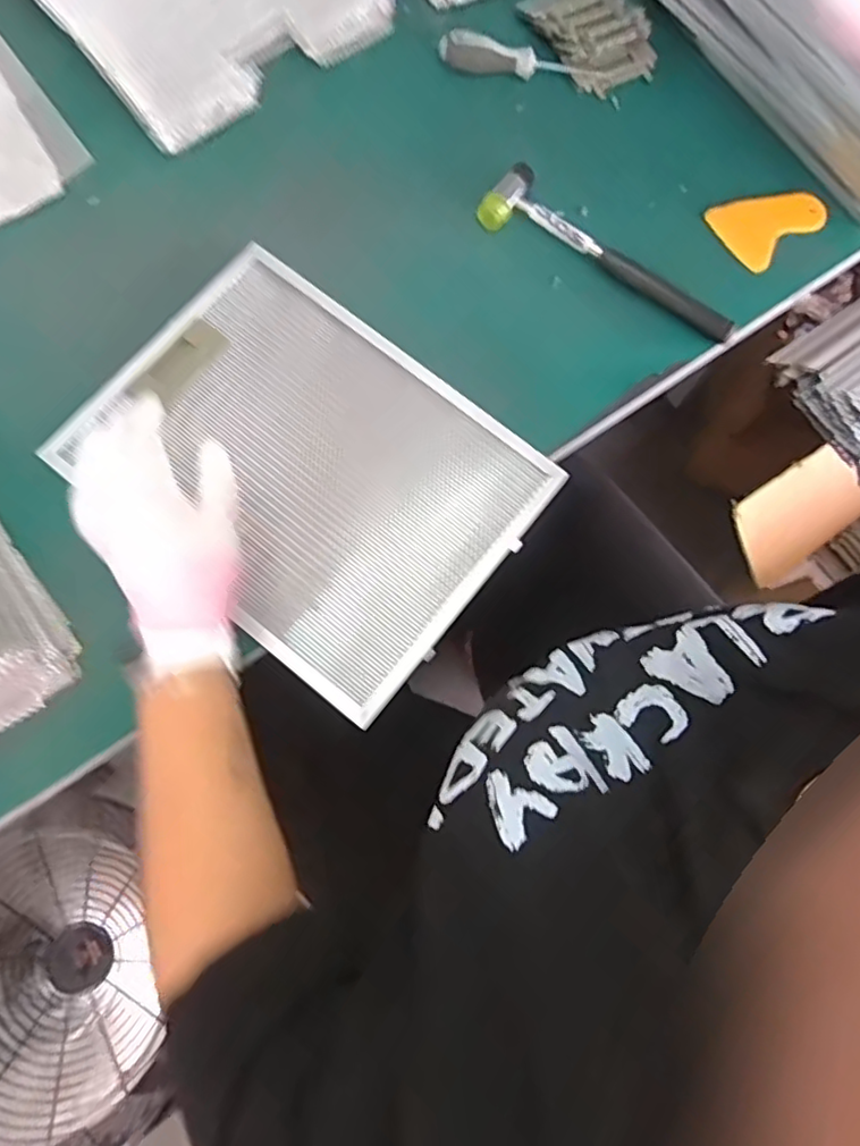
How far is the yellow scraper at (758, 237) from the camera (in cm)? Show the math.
Edges: (730, 255), (814, 194)
Real size across the view ≈ 9.5 cm
Size in pixels = √((814 − 730)² + (255 − 194)²) = 104 px
Focal length ≈ 680 px
Depth = focal length × real size / size in pixels = 680 × 9.5 / 104 = 62.1 cm
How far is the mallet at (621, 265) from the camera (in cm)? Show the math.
Edges: (503, 176), (723, 343)
Real size across the view ≈ 24.5 cm
Size in pixels = √((723 − 503)² + (343 − 176)²) = 276 px
Depth = focal length × real size / size in pixels = 680 × 24.5 / 276 = 60.4 cm
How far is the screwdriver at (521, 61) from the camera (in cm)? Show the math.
Edges: (444, 34), (600, 78)
Real size across the view ≈ 15.4 cm
Size in pixels = √((600 − 444)² + (78 − 34)²) = 162 px
Depth = focal length × real size / size in pixels = 680 × 15.4 / 162 = 64.6 cm
